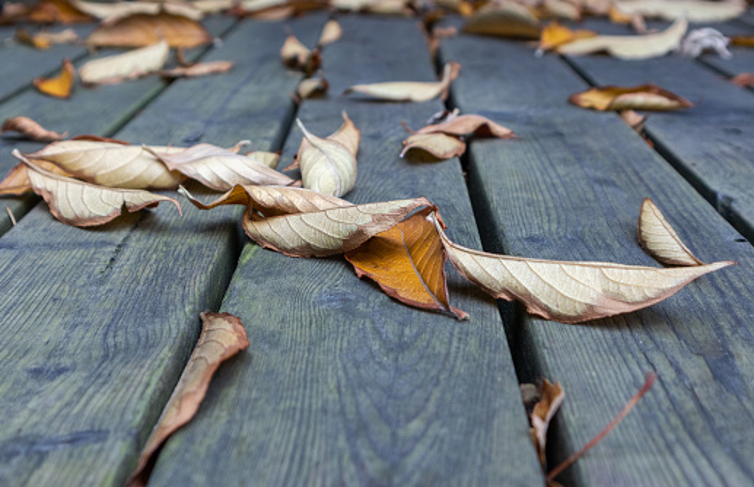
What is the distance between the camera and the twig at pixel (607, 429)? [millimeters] Around 380 millimeters.
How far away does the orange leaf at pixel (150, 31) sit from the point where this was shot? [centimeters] 95 centimeters.
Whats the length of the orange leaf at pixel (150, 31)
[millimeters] About 111 millimeters.
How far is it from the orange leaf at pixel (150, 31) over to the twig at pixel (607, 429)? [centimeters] About 70 centimeters apart.
